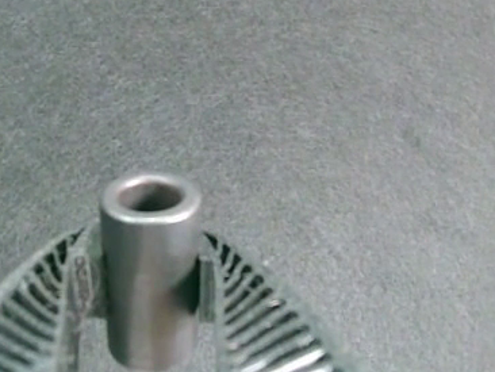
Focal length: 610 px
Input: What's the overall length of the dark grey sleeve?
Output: 42 millimetres.
